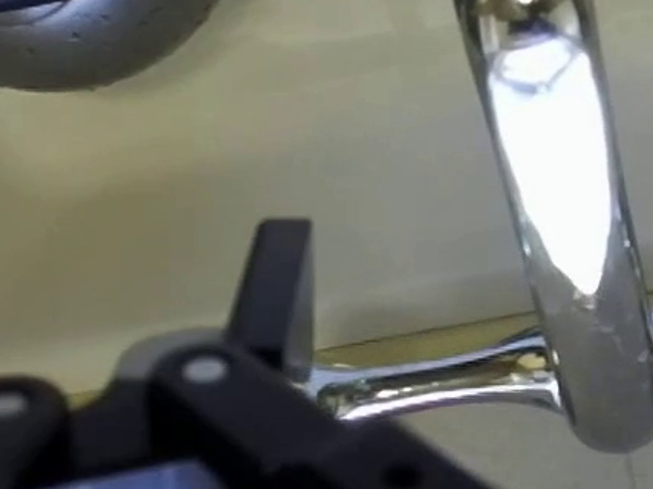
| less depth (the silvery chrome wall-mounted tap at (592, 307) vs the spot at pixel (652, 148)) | The silvery chrome wall-mounted tap at (592, 307). |
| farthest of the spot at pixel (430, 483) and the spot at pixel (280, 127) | The spot at pixel (280, 127). |
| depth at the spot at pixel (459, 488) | 9.2 cm. |
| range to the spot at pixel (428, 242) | 60.8 cm. |
